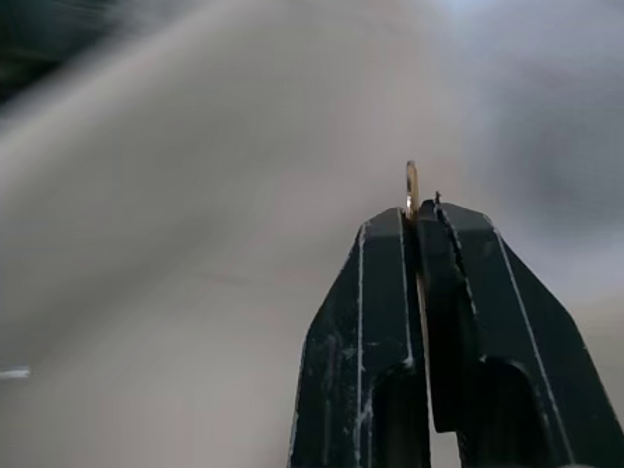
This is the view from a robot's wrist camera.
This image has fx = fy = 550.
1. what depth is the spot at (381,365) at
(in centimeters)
Roughly 6.2 cm.
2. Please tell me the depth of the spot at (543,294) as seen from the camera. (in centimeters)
Roughly 6.7 cm.
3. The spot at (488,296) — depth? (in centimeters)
Roughly 6.7 cm.
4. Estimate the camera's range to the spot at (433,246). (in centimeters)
Roughly 7.6 cm.
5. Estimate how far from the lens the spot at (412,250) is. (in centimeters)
Roughly 8.0 cm.
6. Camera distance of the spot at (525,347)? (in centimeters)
Roughly 6.1 cm.
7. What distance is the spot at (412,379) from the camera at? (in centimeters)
Roughly 6.2 cm.
